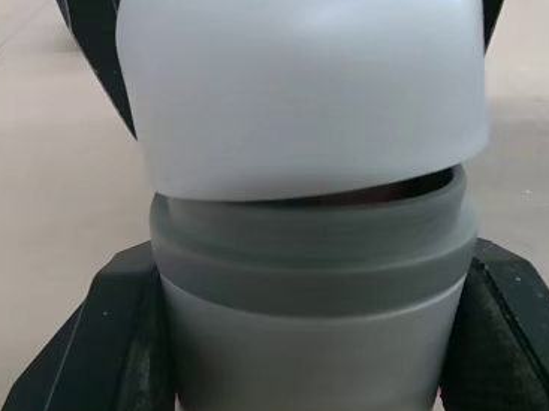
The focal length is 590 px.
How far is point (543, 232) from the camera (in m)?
0.200
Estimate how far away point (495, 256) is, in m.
0.079
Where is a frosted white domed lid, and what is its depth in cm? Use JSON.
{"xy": [301, 48], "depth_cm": 5.5}
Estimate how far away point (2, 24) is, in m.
0.415
